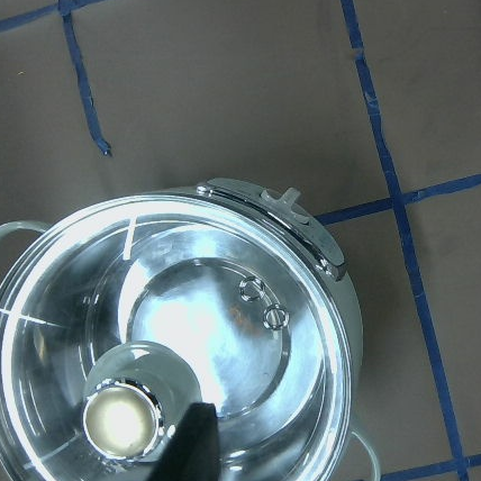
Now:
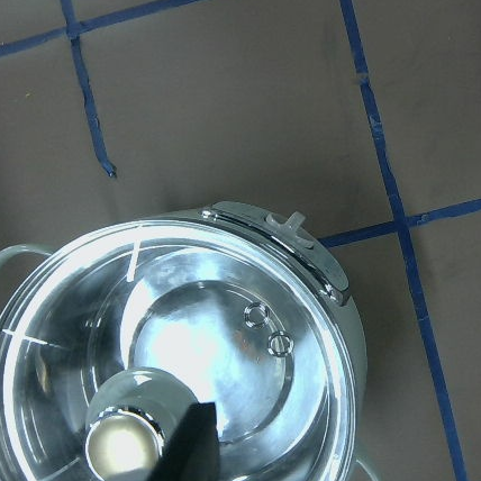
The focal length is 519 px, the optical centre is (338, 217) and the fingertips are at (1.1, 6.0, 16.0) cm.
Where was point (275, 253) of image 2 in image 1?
[271, 228]
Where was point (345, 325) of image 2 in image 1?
[341, 300]
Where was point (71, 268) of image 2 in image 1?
[67, 244]
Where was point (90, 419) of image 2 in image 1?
[88, 392]
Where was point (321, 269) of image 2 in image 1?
[317, 244]
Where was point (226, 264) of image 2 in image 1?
[222, 241]
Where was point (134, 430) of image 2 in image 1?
[131, 402]
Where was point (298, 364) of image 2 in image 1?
[294, 339]
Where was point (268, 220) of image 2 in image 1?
[263, 196]
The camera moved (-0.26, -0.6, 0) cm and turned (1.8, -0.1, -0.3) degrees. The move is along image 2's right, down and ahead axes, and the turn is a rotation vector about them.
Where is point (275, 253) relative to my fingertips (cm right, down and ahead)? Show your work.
Match in image 1: (271, 228)
Lens distortion: small
With the camera's turn undone = (271, 228) rotated by (-1.8, 0.1, 0.3) degrees = (272, 244)
Disparity in y = 244 - 253 = -9 px, too small to triangulate
Depth by eye: about 34.0 cm
Right of the camera = (x - centre x) * depth / focal length = (275 - 338) * 34.0 / 519 = -4.1 cm
Down from the camera = (y - centre y) * depth / focal length = (253 - 217) * 34.0 / 519 = 2.4 cm
From the fingertips = (right, down, depth) - fingertips = (-4.1, 2.4, 34.0) - (1.1, 6.0, 16.0) = (-5.2, -3.6, 18.0) cm
Is that point where the fingertips would close? no
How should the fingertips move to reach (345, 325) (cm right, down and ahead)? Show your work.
Match in image 1: (341, 300)
Lens distortion: small
With the camera's turn undone = (341, 300) rotated by (-1.8, 0.1, 0.3) degrees = (341, 317)
Disparity in y = 317 - 325 = -8 px, too small to triangulate
Depth by eye: about 36.1 cm
Right of the camera = (x - centre x) * depth / focal length = (345 - 338) * 36.1 / 519 = 0.5 cm
Down from the camera = (y - centre y) * depth / focal length = (325 - 217) * 36.1 / 519 = 7.5 cm
From the fingertips = (right, down, depth) - fingertips = (0.5, 7.5, 36.1) - (1.1, 6.0, 16.0) = (-0.6, 1.5, 20.1) cm
Is that point where the fingertips would close? no
